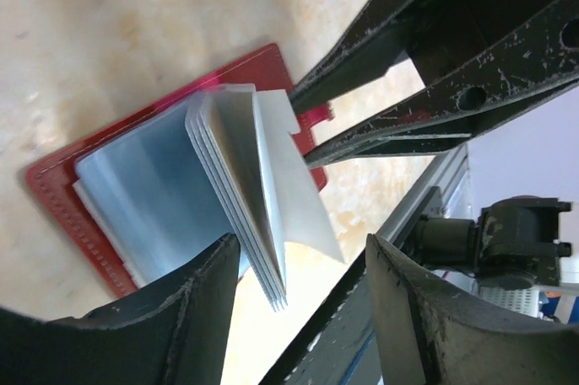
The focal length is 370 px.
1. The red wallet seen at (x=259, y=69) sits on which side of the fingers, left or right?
left
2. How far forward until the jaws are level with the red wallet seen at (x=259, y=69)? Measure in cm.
11.8 cm
